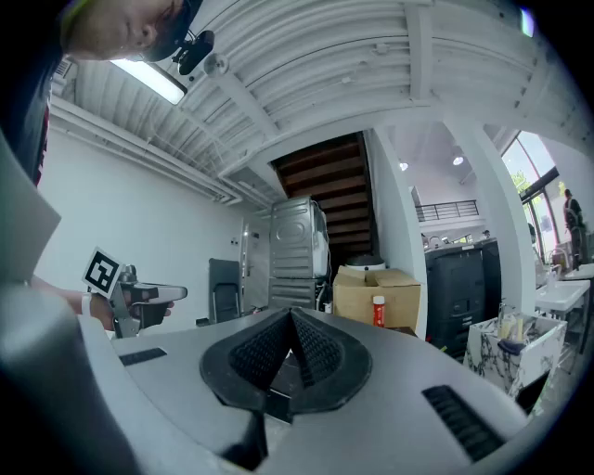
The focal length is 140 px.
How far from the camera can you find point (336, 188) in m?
1.93

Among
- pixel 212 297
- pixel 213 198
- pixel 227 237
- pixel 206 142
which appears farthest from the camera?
pixel 227 237

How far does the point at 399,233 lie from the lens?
112.6cm

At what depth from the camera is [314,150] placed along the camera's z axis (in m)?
1.69

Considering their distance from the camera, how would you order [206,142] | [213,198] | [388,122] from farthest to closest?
1. [213,198]
2. [206,142]
3. [388,122]

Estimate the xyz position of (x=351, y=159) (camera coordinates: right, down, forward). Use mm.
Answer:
(729, -1053, 1688)

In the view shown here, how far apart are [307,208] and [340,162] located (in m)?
0.96

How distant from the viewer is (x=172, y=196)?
5.363 feet

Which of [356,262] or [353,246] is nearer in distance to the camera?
[356,262]

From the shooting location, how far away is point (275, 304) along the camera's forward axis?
1.31 m

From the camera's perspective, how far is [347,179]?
188.1 centimetres

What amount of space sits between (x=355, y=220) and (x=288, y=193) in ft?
4.12

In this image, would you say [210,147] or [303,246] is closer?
[303,246]

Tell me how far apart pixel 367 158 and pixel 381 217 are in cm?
88.8

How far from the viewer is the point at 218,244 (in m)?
2.27

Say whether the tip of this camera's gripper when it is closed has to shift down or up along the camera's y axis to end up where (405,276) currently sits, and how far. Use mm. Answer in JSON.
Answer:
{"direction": "down", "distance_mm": 222}

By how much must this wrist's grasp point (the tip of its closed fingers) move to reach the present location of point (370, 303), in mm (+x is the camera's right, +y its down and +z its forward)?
(442, 346, 625)

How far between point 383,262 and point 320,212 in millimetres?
984

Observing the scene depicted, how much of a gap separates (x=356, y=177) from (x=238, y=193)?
1936 millimetres

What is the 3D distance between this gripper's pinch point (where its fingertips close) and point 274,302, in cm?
137.0

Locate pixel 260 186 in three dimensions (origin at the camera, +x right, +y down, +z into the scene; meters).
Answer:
(-0.693, -0.951, 2.489)

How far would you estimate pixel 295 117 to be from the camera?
1.33 metres

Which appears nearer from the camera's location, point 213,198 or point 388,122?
point 388,122

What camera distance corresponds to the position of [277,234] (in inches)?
57.00

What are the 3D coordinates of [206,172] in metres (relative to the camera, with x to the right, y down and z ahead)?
(-1.521, -1.085, 1.985)

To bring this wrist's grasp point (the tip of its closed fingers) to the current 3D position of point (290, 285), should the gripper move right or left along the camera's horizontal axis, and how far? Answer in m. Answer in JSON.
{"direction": "left", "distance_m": 0.062}

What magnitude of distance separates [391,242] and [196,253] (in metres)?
2.72
